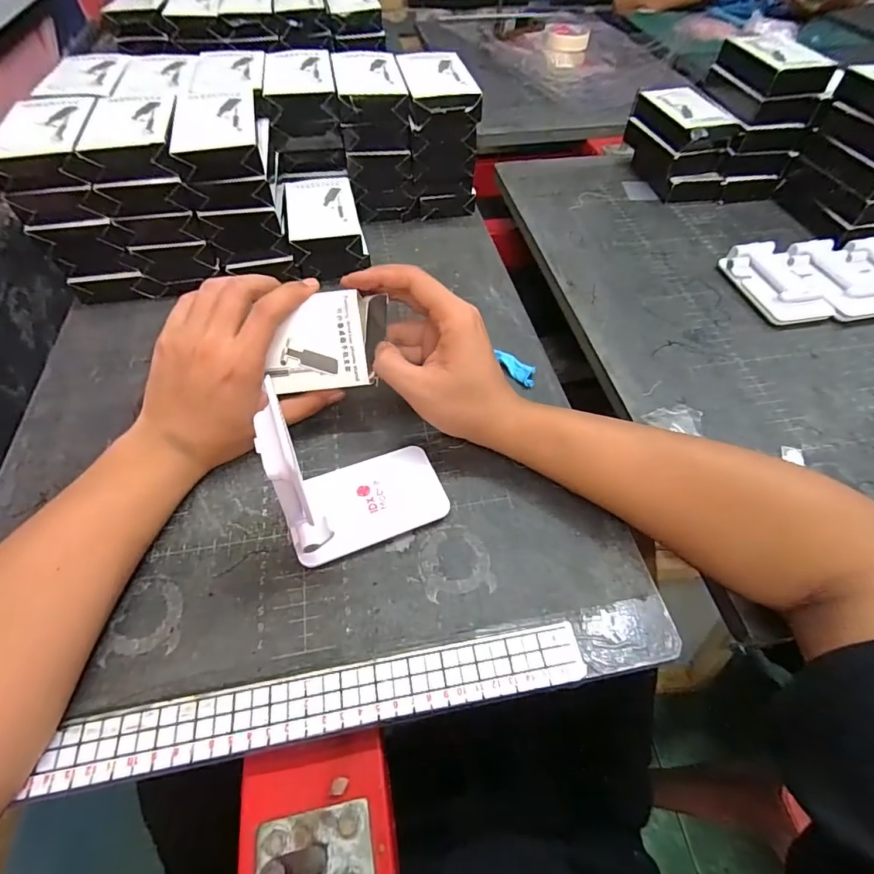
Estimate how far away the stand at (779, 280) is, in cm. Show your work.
Edge pixels: (739, 244), (813, 322)
Physical size ≈ 11.2 cm
Size in pixels = √((813 − 739)² + (322 − 244)²) = 108 px
Focal length ≈ 470 px
Depth = focal length × physical size / size in pixels = 470 × 11.2 / 108 = 48.7 cm
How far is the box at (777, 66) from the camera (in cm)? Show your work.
Edge pixels: (724, 40), (825, 91)
Physical size ≈ 13.1 cm
Size in pixels = √((825 − 724)² + (91 − 40)²) = 113 px
Depth = focal length × physical size / size in pixels = 470 × 13.1 / 113 = 54.5 cm
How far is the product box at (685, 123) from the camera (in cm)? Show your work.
Edge pixels: (640, 90), (726, 147)
Physical size ≈ 12.9 cm
Size in pixels = √((726 − 640)² + (147 − 90)²) = 103 px
Depth = focal length × physical size / size in pixels = 470 × 12.9 / 103 = 58.9 cm
